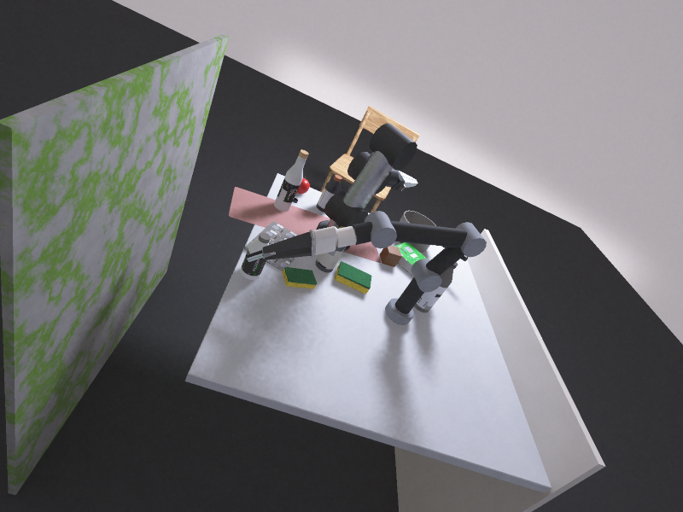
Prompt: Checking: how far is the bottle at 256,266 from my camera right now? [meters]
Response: 1.10m

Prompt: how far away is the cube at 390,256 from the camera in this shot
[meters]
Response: 1.49m

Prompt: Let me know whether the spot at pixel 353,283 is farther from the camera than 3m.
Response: No

